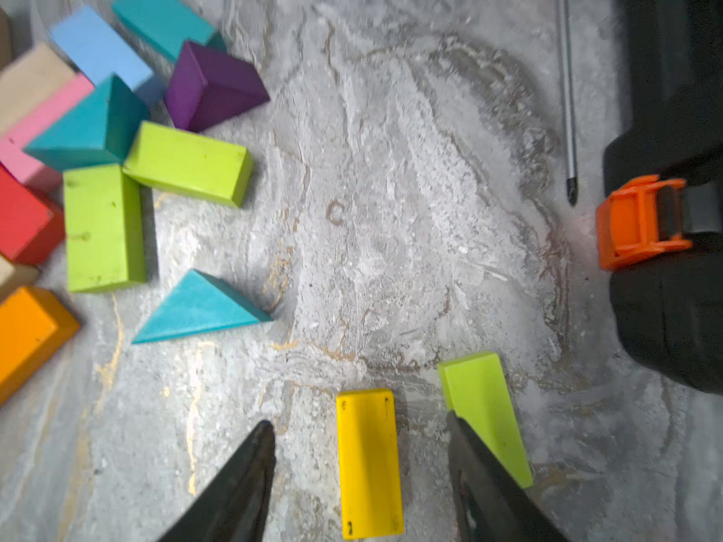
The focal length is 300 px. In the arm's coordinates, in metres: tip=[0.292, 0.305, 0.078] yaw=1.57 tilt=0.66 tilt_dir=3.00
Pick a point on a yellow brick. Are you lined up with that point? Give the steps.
Yellow brick: pixel (369, 463)
Going straight down, the gripper lands at: (353, 397)
Offset right in the image ≈ 0.008 m
Offset up in the image ≈ -0.027 m
Image right, in the arm's axes = (cos(yaw), sin(yaw)) = (cos(1.57), sin(1.57)) = (0.001, 1.000)
Image up, in the arm's axes = (-sin(yaw), cos(yaw)) = (-1.000, 0.001)
Move = offset right * image right + offset up * image up = 0.008 * (0.001, 1.000) + (-0.027) * (-1.000, 0.001) = (0.027, 0.008) m
Goal = tip + move = (0.292, 0.305) + (0.027, 0.008) = (0.319, 0.313) m
Length of the move = sqrt(0.027^2 + 0.008^2) = 0.028 m
Lined up (within 0.02 m)? 0.028 >= 0.02, so no
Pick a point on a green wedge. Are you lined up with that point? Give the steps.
Green wedge: pixel (482, 407)
Going straight down, the gripper lands at: (353, 397)
Offset right in the image ≈ 0.065 m
Offset up in the image ≈ -0.004 m
Image right, in the arm's axes = (cos(yaw), sin(yaw)) = (cos(1.57), sin(1.57)) = (0.001, 1.000)
Image up, in the arm's axes = (-sin(yaw), cos(yaw)) = (-1.000, 0.001)
Move = offset right * image right + offset up * image up = 0.065 * (0.001, 1.000) + (-0.004) * (-1.000, 0.001) = (0.004, 0.065) m
Goal = tip + move = (0.292, 0.305) + (0.004, 0.065) = (0.296, 0.370) m
Length of the move = sqrt(0.004^2 + 0.065^2) = 0.065 m
Lined up (within 0.02 m)? 0.065 >= 0.02, so no
